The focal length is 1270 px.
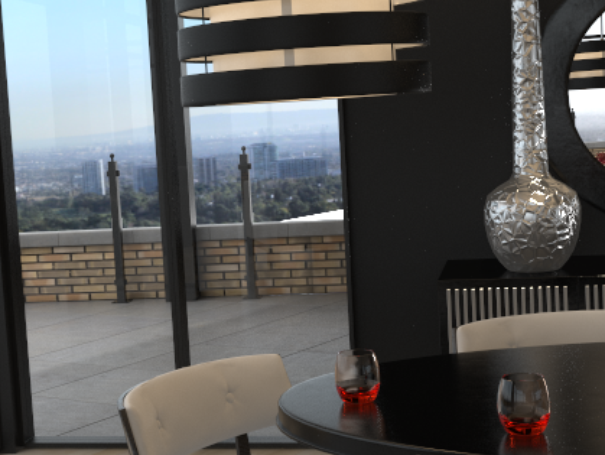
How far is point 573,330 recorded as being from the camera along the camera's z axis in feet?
11.5

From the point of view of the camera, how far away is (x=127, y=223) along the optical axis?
17.6 ft

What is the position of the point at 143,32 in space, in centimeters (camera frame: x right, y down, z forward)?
(-66, -81, 526)

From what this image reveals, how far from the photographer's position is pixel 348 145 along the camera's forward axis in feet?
17.0

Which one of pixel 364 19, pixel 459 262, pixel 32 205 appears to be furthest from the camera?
pixel 32 205

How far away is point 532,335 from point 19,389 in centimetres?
272

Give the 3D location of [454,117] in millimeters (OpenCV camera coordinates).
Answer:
(595, -433, 5103)

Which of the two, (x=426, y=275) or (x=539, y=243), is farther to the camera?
(x=426, y=275)

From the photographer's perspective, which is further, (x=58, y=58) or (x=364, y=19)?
(x=58, y=58)

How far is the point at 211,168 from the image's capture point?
5274mm

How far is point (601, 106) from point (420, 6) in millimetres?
795

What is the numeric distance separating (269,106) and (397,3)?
2345 millimetres

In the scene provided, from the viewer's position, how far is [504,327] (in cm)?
348

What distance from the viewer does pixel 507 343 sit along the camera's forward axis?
347 cm

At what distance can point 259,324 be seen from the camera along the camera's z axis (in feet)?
17.4

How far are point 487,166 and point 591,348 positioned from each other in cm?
198

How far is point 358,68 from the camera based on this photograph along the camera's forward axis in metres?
2.51

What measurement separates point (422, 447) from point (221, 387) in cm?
80

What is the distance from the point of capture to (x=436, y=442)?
2374 millimetres

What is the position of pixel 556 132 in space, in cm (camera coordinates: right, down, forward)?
(98, -37, 502)

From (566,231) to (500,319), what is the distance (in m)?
1.20

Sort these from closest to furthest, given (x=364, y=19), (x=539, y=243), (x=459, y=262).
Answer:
(x=364, y=19) → (x=539, y=243) → (x=459, y=262)
